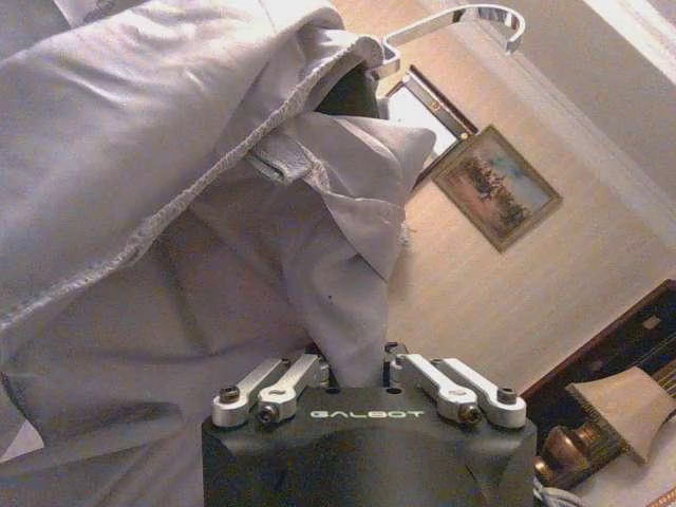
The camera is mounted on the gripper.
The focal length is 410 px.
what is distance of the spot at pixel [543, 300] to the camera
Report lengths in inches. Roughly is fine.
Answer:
131
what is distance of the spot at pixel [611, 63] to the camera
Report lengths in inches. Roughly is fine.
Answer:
98
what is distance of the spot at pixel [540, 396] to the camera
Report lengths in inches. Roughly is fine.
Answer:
126
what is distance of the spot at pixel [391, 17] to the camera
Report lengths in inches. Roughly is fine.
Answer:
133
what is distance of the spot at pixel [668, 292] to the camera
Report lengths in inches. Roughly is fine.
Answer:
118
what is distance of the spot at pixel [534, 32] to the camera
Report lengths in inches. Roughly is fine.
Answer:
112
